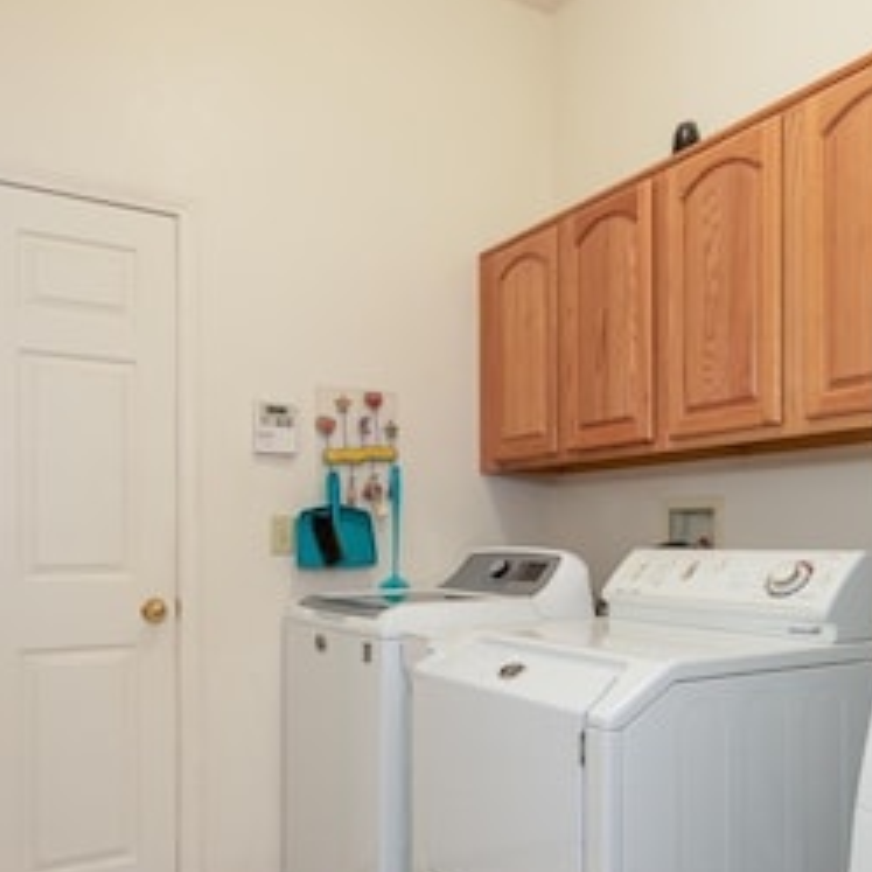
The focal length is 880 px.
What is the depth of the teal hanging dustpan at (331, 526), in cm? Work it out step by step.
Edge pixels: (336, 471), (336, 568)
True span ≈ 28.1 cm
Apparent span = 568 - 471 = 97 px
Depth = focal length · true span / apparent span = 880 · 28.1 / 97 = 254.9 cm
